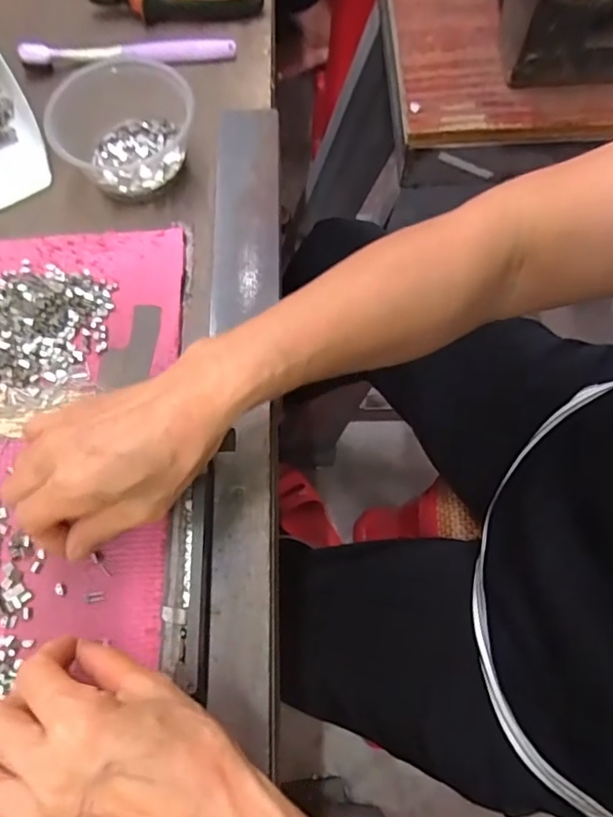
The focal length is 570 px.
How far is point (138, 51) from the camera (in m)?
0.482
